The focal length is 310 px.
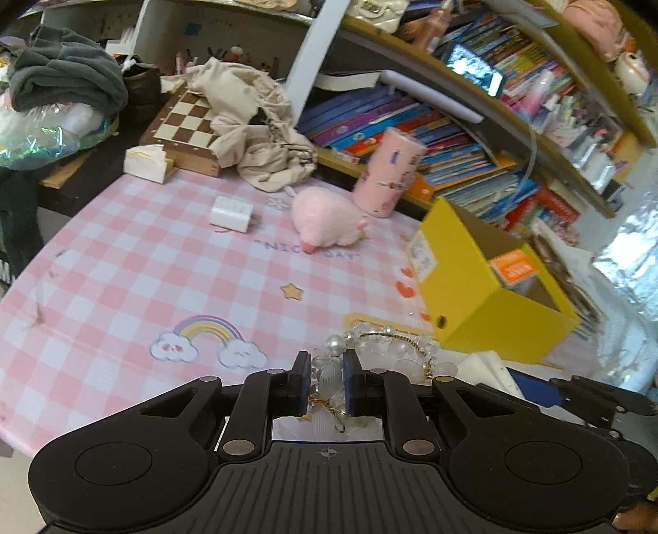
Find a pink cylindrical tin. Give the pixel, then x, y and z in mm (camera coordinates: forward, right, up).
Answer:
[389,173], at (522, 106, 200)

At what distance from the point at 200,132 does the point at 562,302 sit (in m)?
0.67

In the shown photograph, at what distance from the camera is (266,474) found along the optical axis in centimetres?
5.1

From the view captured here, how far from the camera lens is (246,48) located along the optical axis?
0.63 meters

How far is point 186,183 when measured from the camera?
1.376 ft

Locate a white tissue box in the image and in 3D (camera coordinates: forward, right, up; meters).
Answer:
(148, 162), at (0.373, -0.269, 0.180)

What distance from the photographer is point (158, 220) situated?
340 mm

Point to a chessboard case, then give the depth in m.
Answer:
(185, 132), 0.415 m

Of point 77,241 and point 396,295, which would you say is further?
point 396,295

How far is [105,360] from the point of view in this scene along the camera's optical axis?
0.20 m

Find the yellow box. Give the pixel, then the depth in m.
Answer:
(473,288), 0.346 m

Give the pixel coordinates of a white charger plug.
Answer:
[230, 214]

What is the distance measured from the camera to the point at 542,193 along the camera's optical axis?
69.5 cm

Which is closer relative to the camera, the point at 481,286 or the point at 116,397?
the point at 116,397

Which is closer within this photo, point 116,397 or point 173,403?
point 173,403

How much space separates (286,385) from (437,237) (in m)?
0.41

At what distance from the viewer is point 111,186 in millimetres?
345

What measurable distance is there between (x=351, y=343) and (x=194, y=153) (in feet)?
1.36

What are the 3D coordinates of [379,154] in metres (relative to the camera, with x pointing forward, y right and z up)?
(0.518, 0.090, 0.236)

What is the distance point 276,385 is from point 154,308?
0.22 metres

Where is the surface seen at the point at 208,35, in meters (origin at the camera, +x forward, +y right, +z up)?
(0.596, -0.340, 0.695)

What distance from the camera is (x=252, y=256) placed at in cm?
36.4

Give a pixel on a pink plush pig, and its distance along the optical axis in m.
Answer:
(325, 222), 0.389 m
